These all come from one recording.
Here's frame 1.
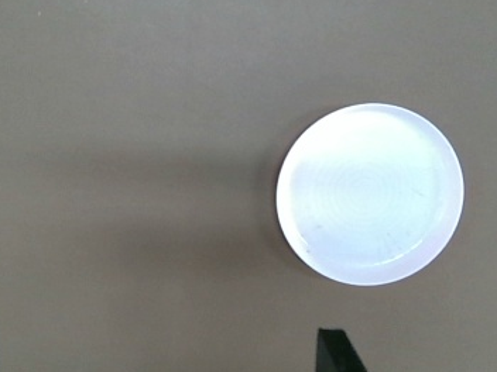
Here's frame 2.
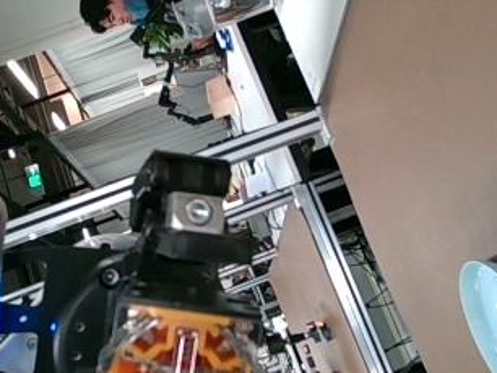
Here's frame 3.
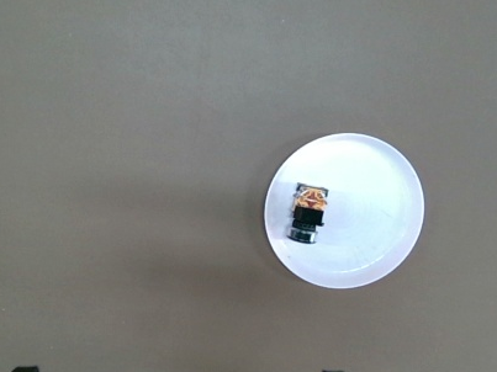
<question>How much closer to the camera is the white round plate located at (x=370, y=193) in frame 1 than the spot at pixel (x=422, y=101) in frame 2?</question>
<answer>16.1 cm</answer>
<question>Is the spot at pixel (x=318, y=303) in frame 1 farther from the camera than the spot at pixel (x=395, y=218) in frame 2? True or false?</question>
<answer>false</answer>
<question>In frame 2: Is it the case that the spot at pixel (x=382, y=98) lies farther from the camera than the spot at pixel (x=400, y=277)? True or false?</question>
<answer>false</answer>
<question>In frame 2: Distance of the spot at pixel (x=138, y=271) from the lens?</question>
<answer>18.7 cm</answer>
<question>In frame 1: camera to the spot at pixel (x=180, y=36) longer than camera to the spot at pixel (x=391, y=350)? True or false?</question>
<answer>false</answer>
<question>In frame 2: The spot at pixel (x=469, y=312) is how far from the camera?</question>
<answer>75.3 cm</answer>
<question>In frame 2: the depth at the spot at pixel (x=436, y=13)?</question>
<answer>62.3 cm</answer>
